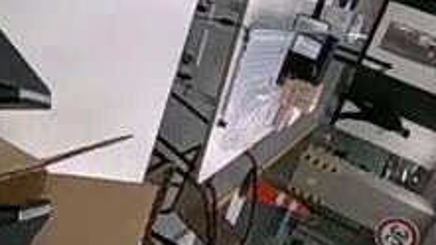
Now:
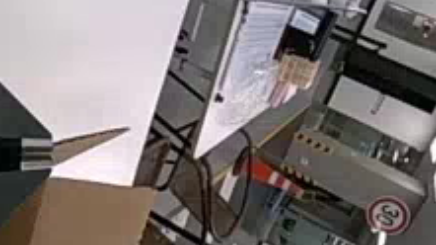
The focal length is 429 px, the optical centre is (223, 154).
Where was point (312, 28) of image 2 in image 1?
[314, 53]
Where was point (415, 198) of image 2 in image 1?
[424, 218]
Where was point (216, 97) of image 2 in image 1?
[218, 123]
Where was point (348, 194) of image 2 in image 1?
[356, 214]
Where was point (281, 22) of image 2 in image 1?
[282, 48]
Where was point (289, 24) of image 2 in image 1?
[290, 50]
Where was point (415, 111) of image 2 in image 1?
[422, 130]
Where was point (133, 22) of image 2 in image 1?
[132, 59]
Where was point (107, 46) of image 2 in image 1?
[107, 82]
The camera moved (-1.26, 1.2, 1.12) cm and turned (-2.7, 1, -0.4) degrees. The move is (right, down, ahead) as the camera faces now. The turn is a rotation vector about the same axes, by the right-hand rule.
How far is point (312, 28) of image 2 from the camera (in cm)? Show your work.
Same point in image 1: (314, 53)
Lens distortion: small
Without the rotation = (314, 53) rotated by (2.7, -1, 0.4) degrees = (308, 32)
Disparity in x = 308 − 312 = -4 px, too small to triangulate
Depth by eye ≈ 138.7 cm
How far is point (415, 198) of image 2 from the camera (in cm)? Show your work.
Same point in image 1: (424, 218)
Lens distortion: small
Without the rotation = (424, 218) rotated by (2.7, -1, 0.4) degrees = (413, 198)
Disparity in x = 413 − 415 = -2 px, too small to triangulate
Depth by eye ≈ 764.8 cm
